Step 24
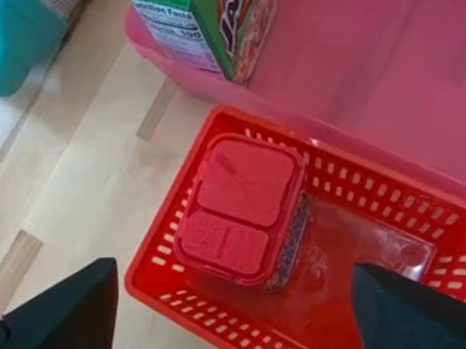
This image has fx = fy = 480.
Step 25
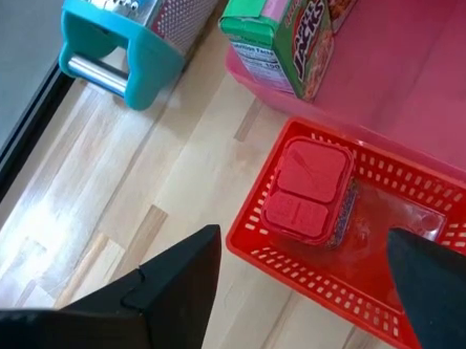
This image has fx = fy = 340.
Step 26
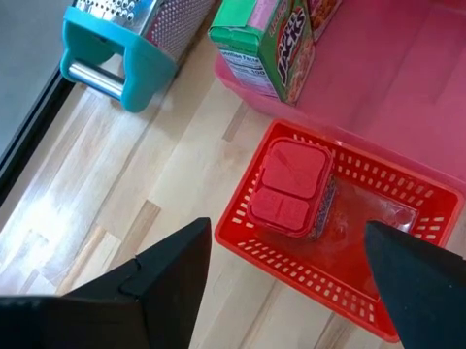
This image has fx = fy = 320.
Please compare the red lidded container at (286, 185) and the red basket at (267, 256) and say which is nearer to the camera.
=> That's the red lidded container.
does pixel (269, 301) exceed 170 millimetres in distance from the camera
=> yes
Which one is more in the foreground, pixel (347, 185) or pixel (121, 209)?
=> Pixel (347, 185), by the look of it.
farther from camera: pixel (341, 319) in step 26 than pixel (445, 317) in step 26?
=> yes
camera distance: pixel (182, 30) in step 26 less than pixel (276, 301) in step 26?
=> no
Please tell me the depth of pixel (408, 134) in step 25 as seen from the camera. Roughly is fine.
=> Approximately 275 millimetres.
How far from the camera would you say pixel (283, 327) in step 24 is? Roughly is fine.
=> I'd estimate 278 millimetres.
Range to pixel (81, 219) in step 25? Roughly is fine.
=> I'd estimate 381 millimetres.
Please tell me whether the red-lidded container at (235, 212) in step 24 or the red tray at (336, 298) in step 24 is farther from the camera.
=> It's the red tray.
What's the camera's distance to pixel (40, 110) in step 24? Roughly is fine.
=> Approximately 351 millimetres.
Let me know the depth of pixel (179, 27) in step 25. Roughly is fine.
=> Its depth is about 336 millimetres.
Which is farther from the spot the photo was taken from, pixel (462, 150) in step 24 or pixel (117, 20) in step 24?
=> Looks like pixel (117, 20) in step 24.
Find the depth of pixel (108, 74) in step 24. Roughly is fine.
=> The camera is 348 millimetres from pixel (108, 74) in step 24.
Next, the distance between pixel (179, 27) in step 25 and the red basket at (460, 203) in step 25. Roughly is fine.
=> It comes to 288 millimetres.
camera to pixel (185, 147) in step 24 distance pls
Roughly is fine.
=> Estimated at 321 millimetres.
